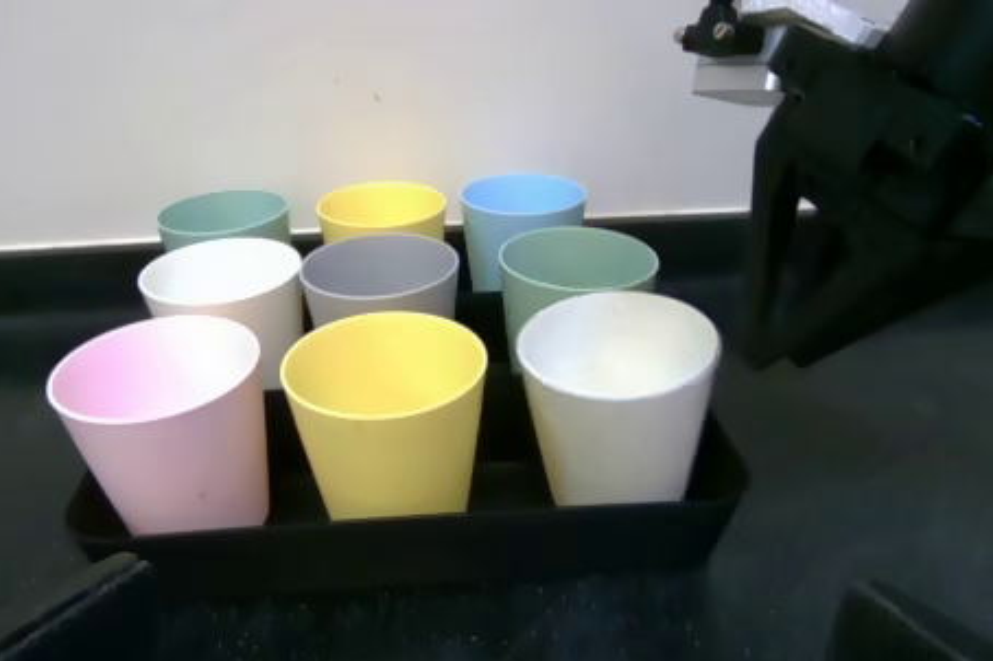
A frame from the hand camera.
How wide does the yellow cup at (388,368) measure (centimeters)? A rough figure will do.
Best guess: 7cm.
